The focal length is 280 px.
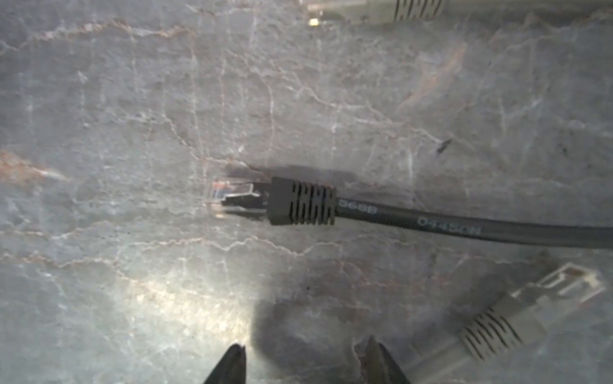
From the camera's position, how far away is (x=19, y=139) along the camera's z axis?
0.109 meters

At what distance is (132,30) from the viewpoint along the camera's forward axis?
0.103 meters

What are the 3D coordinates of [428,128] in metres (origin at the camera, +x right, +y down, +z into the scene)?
(0.042, -0.020, 0.095)

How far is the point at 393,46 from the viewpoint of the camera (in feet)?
0.312

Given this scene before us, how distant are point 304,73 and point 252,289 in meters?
0.076

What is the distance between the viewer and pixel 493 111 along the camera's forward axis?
3.66 inches

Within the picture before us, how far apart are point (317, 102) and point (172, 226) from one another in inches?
2.73

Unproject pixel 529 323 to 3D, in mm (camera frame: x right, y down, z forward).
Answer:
(72, 40, 88)

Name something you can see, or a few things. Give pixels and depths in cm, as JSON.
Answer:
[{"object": "stone table", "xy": [78, 264], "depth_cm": 10.8}, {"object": "black plug", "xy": [274, 202], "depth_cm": 8.9}]

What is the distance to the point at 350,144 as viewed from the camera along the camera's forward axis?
0.097m

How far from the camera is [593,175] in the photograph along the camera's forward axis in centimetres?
9.1

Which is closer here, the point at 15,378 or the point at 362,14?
the point at 362,14

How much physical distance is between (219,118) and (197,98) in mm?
10

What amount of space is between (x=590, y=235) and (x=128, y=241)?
0.162 meters

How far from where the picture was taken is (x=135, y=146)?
10.4cm

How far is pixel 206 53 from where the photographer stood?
101mm
